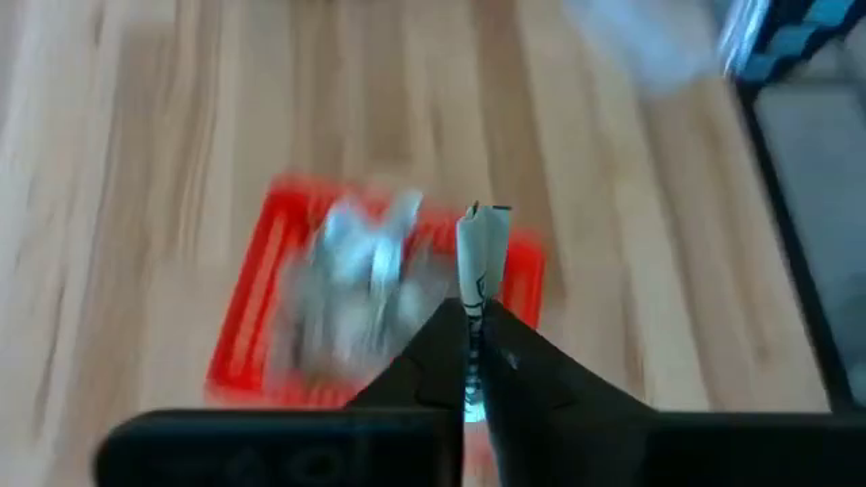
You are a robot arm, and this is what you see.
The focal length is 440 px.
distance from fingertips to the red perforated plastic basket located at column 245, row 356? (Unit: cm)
18.3

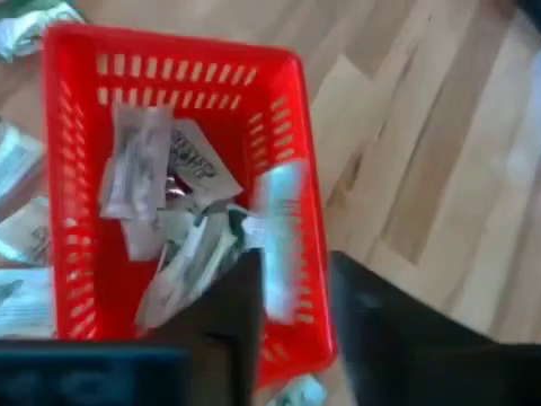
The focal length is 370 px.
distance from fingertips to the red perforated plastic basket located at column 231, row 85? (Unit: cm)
12.0

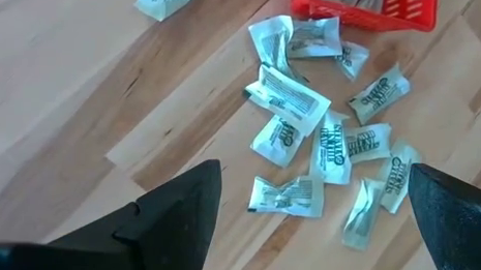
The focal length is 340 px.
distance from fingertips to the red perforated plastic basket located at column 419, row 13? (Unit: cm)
21.2

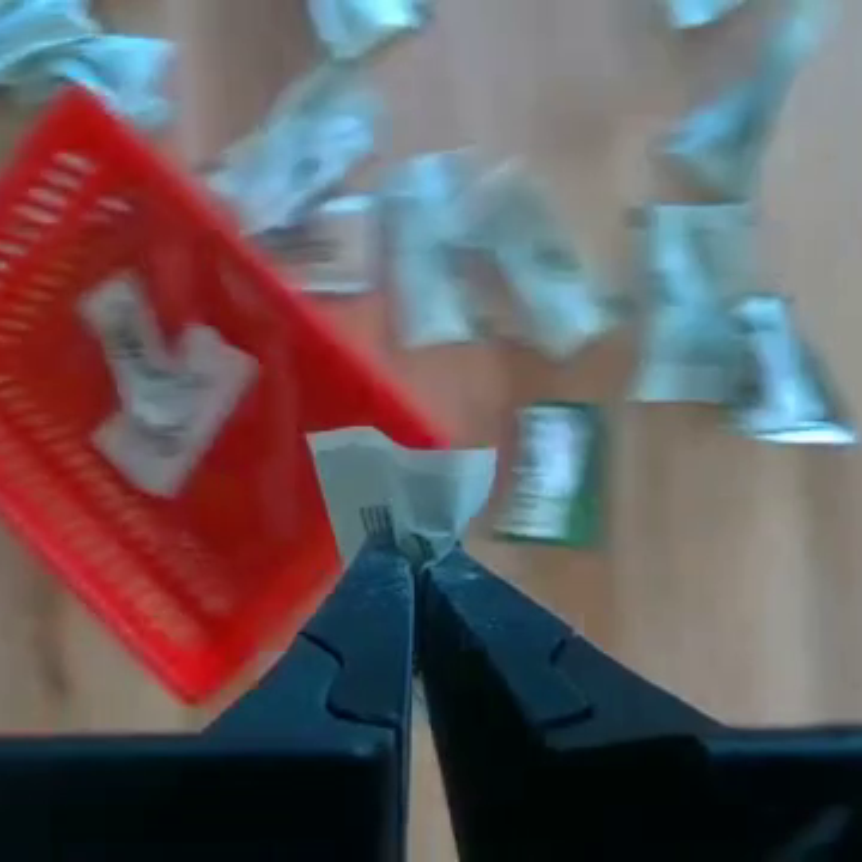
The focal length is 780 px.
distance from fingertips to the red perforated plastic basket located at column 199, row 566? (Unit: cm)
18.3

